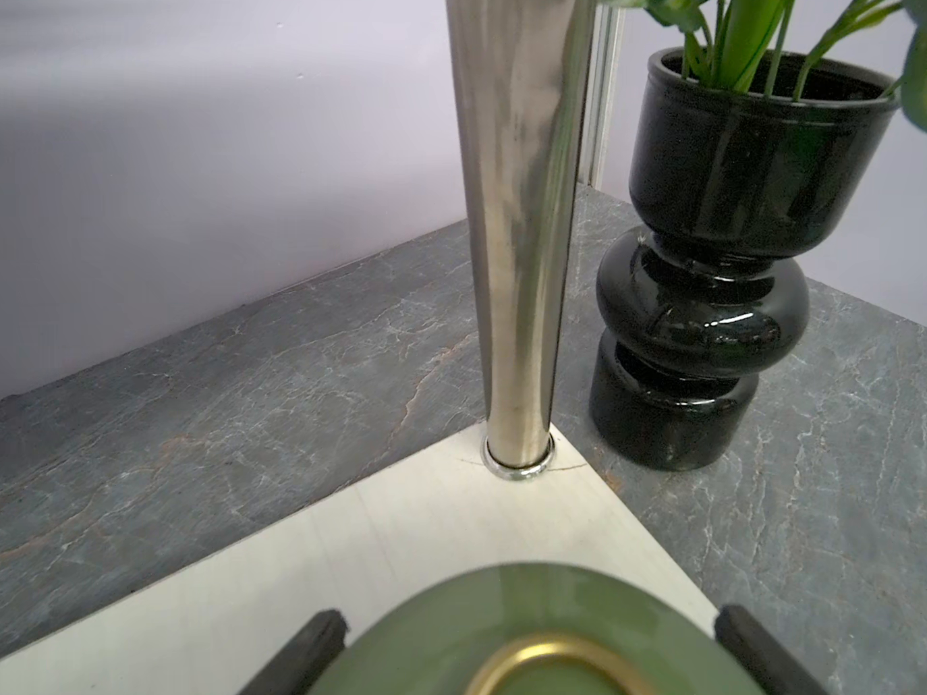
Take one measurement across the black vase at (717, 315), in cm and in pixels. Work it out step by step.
Real size: about 17.4 cm
Edge pixels: (680, 469), (770, 97)
Size in pixels = sqrt((770 - 680)^2 + (469 - 97)^2) = 383 px
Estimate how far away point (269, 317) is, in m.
0.358
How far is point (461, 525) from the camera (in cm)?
16.5
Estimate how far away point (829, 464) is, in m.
0.272
